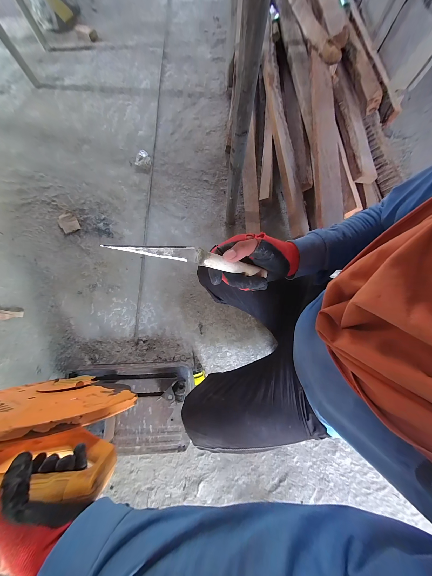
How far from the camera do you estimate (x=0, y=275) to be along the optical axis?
0.842 meters

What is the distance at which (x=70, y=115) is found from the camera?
1168 millimetres

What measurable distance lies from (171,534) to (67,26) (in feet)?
8.435

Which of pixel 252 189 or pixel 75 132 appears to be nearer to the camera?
pixel 252 189

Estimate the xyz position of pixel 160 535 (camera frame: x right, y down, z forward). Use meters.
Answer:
(-0.058, 0.260, 0.195)

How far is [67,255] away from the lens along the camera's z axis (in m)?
0.866

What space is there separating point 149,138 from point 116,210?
1.543ft

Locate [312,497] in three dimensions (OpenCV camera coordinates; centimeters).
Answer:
(32.7, 71.0, 62.9)

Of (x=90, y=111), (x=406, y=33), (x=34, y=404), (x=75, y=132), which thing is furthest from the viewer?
(x=90, y=111)

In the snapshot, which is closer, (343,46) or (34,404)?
(34,404)

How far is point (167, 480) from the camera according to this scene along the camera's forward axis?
64.8cm

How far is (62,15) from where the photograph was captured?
4.145 feet

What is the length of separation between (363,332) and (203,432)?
1.324 feet

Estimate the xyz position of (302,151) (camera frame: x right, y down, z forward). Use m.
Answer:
(0.409, -0.646, 0.880)

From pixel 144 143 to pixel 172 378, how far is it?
3.926ft

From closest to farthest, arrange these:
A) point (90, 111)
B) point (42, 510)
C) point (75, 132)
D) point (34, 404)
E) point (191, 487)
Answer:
point (42, 510) → point (34, 404) → point (191, 487) → point (75, 132) → point (90, 111)

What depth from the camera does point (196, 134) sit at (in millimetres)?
1027

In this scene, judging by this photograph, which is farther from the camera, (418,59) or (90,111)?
(90,111)

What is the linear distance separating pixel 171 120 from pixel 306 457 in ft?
5.657

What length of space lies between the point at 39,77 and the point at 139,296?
4.983 feet

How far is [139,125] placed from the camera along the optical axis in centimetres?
105.4

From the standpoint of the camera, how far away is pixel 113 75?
3.759 feet

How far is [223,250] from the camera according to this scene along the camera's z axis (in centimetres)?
28.7
